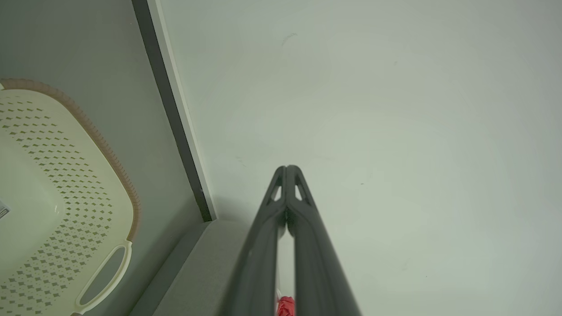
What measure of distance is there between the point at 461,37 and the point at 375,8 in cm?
15.5

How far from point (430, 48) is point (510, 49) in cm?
12.9

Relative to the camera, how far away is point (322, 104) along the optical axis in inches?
18.83

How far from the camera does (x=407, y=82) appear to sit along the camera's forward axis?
40.9 cm

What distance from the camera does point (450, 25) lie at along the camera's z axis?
1.146ft

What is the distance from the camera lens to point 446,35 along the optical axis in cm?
35.7

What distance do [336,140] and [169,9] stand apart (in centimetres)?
45.6

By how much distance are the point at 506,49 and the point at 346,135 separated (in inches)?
12.24

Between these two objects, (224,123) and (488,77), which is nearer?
(488,77)

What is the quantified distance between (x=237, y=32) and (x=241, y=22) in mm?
24

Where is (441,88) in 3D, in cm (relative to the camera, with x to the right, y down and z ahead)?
(30.3, -13.0, 39.9)

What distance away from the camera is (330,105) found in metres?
0.47

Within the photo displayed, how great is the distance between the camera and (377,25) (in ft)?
1.27

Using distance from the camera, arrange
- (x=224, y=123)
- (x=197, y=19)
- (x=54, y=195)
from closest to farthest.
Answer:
(x=54, y=195)
(x=197, y=19)
(x=224, y=123)

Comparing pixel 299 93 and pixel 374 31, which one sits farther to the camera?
pixel 299 93

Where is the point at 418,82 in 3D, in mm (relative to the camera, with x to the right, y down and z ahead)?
(261, -143, 404)

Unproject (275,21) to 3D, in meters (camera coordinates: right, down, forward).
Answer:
(-0.012, -0.272, 0.423)

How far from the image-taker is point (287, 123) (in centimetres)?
52.2

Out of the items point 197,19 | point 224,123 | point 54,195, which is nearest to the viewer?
point 54,195

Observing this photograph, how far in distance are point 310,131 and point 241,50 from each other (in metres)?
0.24

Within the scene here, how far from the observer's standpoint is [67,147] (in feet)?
1.01

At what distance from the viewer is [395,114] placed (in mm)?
443

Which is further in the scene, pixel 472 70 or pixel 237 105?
pixel 237 105
